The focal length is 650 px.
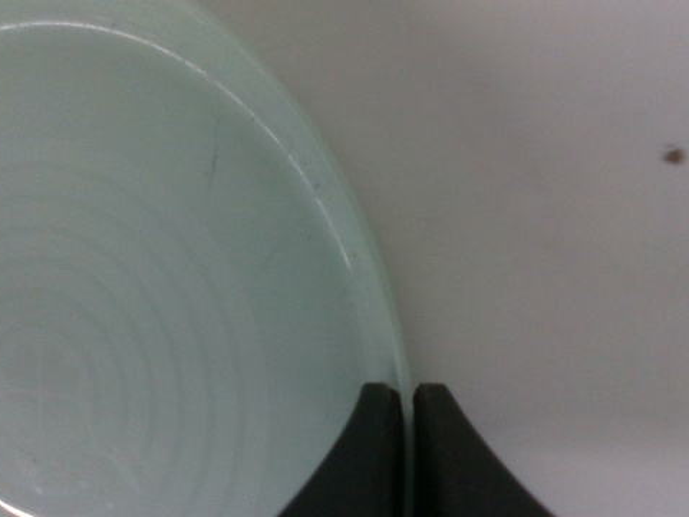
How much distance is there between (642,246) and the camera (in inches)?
4.35

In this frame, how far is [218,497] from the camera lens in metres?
0.135

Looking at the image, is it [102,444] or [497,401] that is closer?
[497,401]

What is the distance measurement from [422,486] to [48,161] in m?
0.104

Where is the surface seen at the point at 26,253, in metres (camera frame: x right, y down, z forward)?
(-0.070, -0.001, 0.145)

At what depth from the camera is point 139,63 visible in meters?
0.137

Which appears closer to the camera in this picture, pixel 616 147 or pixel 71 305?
pixel 616 147

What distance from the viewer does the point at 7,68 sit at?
0.145m

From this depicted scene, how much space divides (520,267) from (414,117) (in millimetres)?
34

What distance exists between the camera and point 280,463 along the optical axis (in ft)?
0.430

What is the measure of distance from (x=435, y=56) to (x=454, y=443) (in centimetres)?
7.0

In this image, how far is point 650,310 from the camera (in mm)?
110

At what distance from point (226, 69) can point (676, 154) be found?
86 millimetres

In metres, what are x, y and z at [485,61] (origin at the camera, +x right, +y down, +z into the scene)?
(0.026, -0.036, 0.117)

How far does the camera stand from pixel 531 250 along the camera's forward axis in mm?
116

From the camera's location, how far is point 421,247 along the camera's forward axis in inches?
4.81

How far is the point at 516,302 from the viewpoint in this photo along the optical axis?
11.7cm

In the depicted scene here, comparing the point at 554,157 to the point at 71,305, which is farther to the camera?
the point at 71,305

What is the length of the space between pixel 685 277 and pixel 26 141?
0.135 meters

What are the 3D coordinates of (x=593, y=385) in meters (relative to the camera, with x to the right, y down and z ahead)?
(0.044, 0.022, 0.113)
